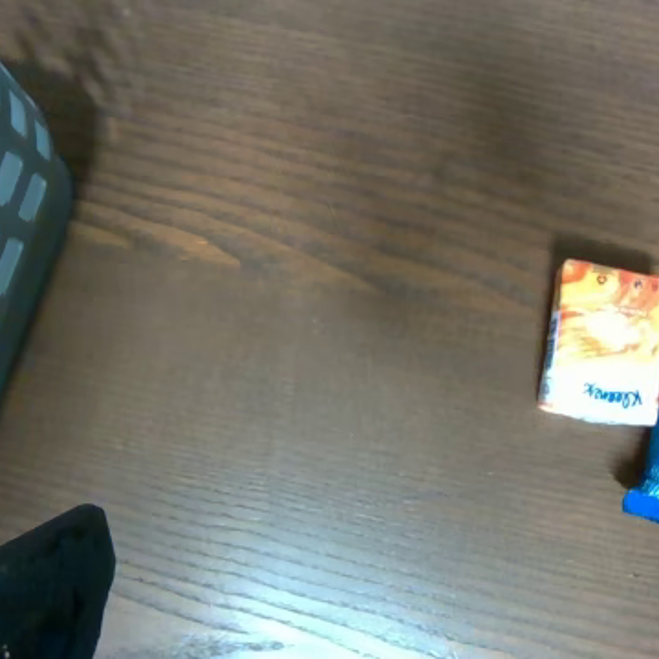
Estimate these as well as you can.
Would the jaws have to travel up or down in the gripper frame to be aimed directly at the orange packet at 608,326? In the end effector's frame, the vertical direction toward the orange packet at 608,326 is down.
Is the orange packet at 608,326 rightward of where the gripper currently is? Yep.
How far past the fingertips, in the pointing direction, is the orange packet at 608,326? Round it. In the pointing direction, the distance still to close between the jaws and the orange packet at 608,326 is 19 centimeters.
